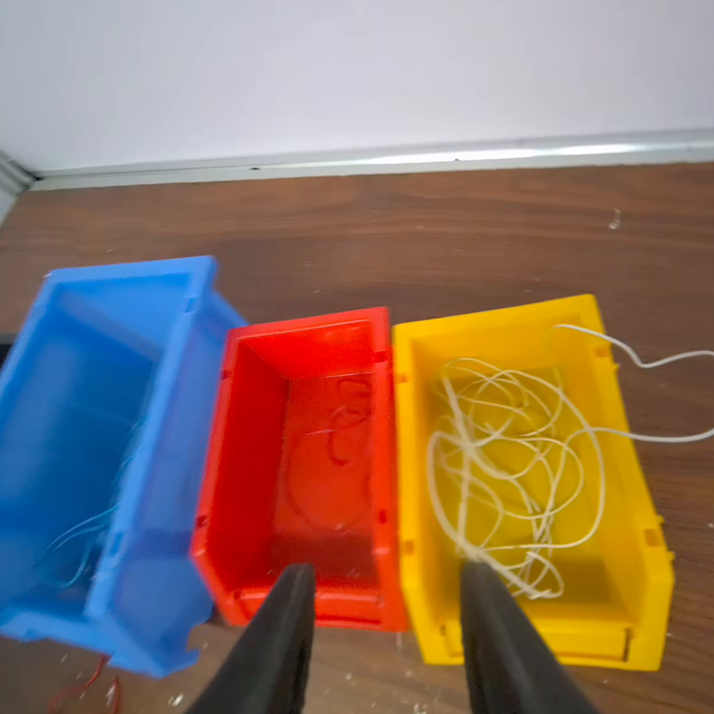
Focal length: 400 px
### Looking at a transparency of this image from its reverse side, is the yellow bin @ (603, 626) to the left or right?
left

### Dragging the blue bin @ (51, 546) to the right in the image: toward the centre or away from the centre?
toward the centre

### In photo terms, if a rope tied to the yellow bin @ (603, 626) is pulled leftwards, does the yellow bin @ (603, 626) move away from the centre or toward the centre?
toward the centre

